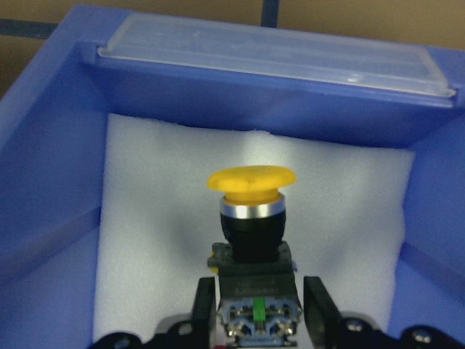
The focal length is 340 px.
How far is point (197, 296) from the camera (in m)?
0.137
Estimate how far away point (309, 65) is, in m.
0.152
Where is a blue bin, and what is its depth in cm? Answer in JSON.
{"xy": [55, 109], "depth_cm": 13.4}
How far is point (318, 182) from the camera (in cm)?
19.2
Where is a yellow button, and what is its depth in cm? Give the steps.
Position in the image: (245, 185)
Endpoints: (207, 185), (287, 185)
Apparent size = 287 - 207 = 80 px
Real size ≈ 3.5 cm
Distance from the camera = focal length × real size / apparent size = 340 × 3.5 / 80 = 14.9 cm
